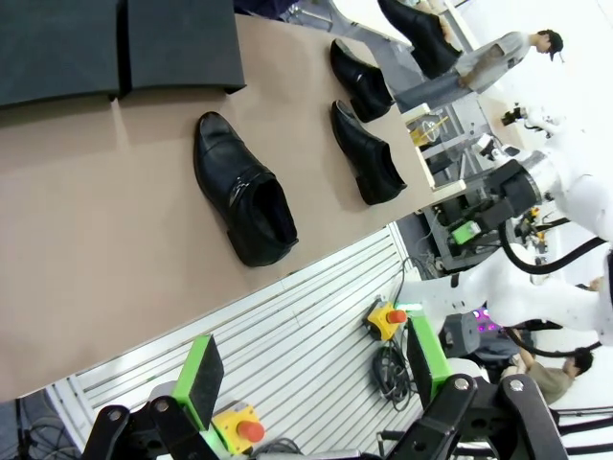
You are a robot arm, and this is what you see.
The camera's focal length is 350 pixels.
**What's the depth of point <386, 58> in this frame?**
Roughly 311.3 centimetres.

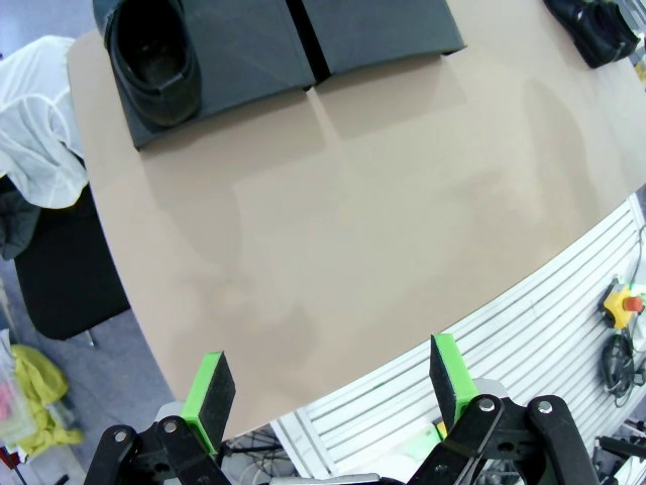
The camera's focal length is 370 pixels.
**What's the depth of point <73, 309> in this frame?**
Roughly 80.0 centimetres.

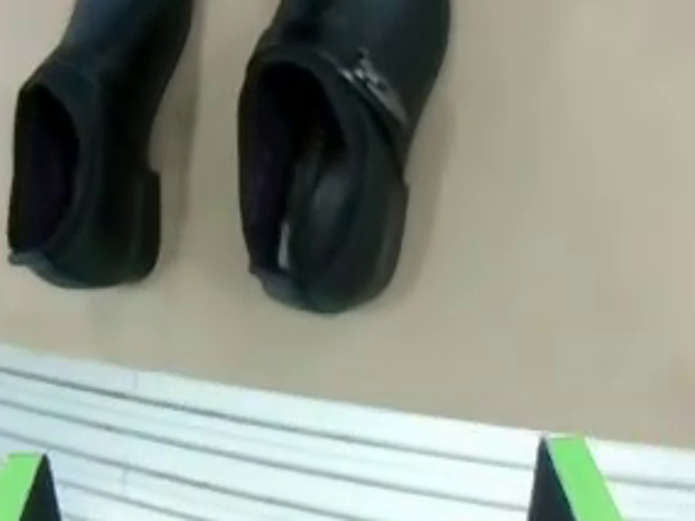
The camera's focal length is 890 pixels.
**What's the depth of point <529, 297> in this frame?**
Roughly 47.4 centimetres.

